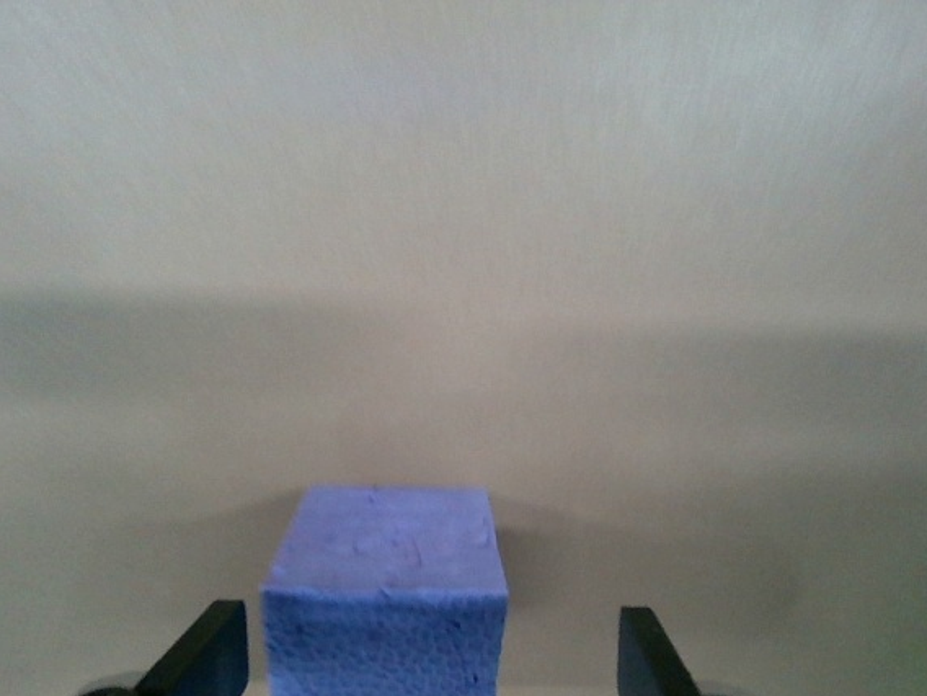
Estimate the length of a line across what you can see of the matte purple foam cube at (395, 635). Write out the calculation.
Actual size ≈ 5.5 cm
Edges: (266, 635), (501, 635)
Size in the image = 501 − 266 = 235 px
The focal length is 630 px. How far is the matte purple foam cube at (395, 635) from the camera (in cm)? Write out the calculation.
Depth = focal length × actual size / size in the image = 630 × 5.5 / 235 = 14.7 cm
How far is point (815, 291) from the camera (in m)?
0.191
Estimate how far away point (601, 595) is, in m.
0.221
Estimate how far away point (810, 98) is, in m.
0.174
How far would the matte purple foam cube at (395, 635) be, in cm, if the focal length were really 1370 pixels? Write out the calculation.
Depth = focal length × actual size / size in the image = 1370 × 5.5 / 235 = 32.1 cm
